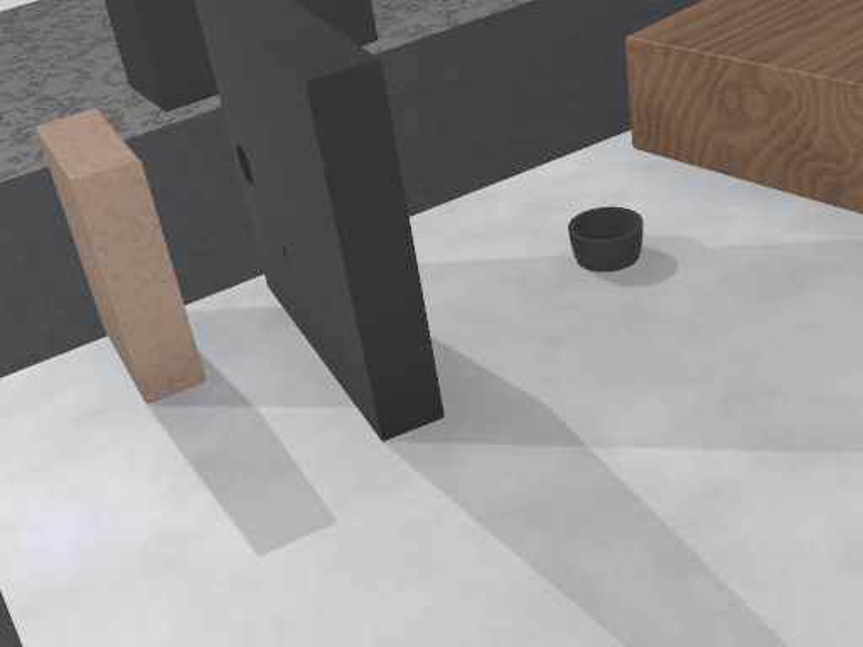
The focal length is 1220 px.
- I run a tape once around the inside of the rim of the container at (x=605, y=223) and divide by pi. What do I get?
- Approximately 2.7 cm
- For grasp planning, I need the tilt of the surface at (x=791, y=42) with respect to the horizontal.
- Approximately 0°
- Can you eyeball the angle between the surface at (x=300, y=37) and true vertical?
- Approximately 90°
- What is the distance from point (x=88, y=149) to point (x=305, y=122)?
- Approximately 11.1 cm
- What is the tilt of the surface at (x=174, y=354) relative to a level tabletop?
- Approximately 90°
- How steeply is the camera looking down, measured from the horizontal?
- Approximately 31°
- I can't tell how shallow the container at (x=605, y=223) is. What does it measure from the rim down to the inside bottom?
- Approximately 1.2 cm
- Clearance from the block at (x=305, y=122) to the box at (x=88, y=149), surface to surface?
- Approximately 4.3 cm
